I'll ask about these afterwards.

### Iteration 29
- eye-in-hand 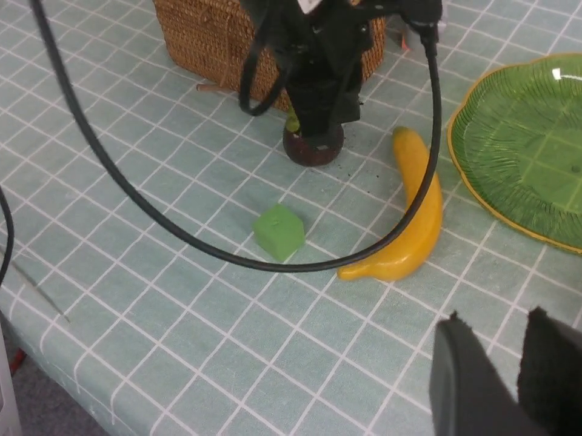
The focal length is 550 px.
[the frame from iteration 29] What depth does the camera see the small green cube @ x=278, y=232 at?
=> around 20 inches

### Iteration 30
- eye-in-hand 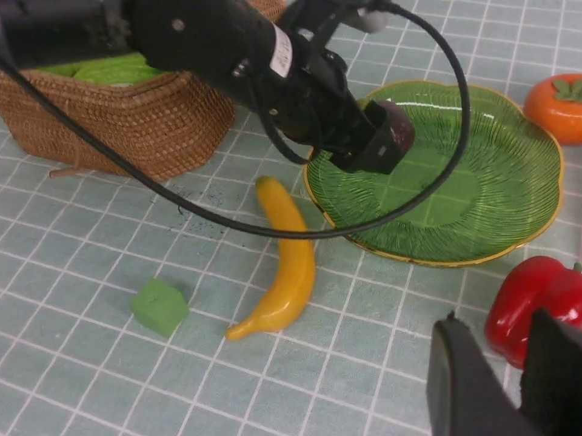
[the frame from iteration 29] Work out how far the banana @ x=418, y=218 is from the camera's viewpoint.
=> around 20 inches

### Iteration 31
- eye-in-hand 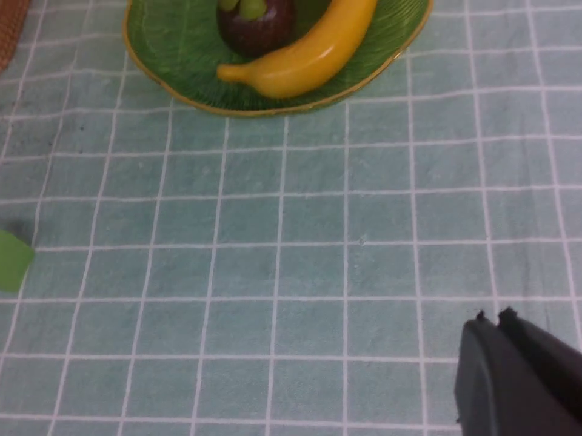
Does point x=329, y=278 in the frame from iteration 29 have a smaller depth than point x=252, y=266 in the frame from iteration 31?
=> no
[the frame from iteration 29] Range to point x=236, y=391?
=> around 18 inches
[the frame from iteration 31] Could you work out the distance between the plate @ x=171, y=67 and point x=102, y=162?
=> around 4 inches
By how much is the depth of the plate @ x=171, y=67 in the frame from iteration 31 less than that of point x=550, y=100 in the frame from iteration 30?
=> 4 inches
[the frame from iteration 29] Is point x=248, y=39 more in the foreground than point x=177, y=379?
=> no
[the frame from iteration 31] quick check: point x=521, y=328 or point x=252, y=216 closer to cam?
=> point x=521, y=328
